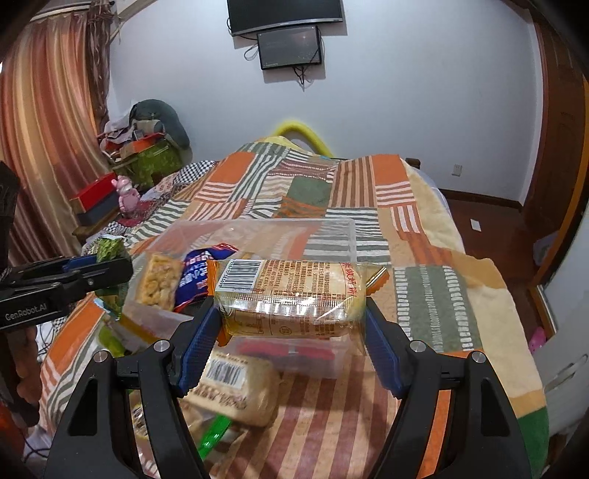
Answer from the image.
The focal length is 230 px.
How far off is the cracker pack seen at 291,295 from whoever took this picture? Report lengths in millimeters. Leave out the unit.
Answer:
102
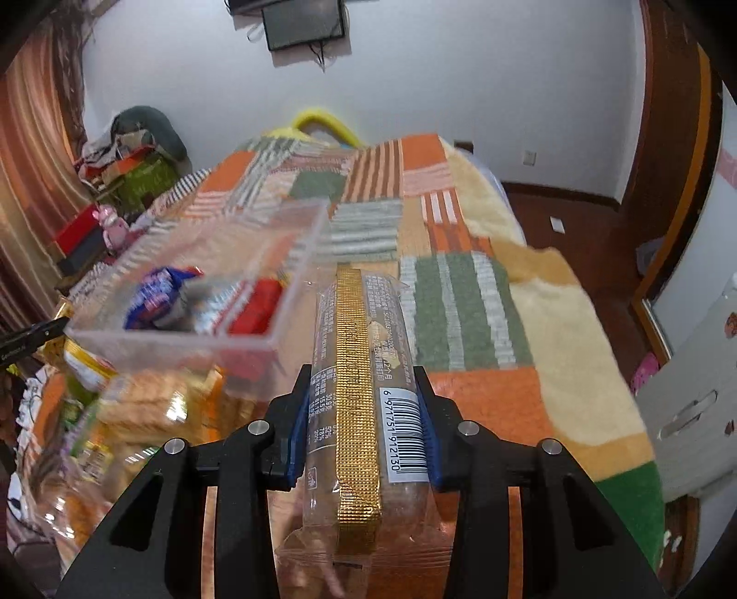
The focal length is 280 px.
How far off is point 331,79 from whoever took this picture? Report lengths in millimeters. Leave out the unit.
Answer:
1121
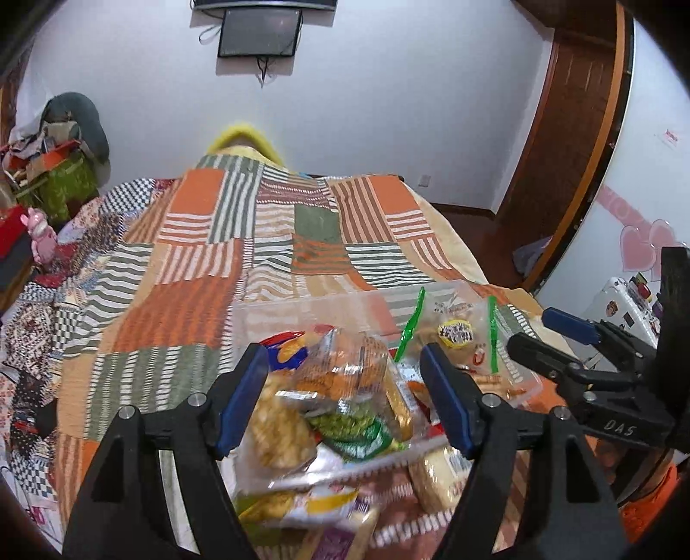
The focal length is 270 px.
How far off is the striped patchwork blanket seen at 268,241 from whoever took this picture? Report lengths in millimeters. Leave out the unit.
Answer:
493
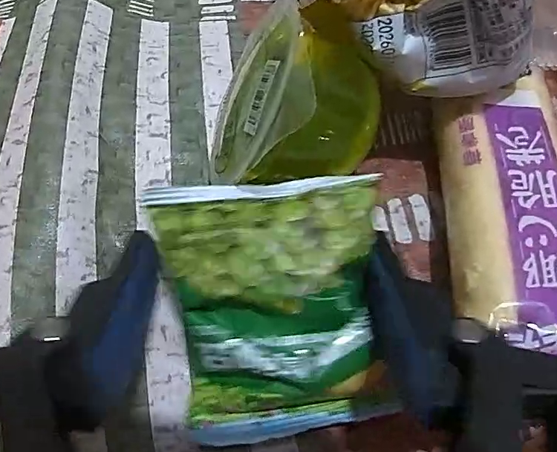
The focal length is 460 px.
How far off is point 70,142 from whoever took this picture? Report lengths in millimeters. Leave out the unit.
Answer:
127
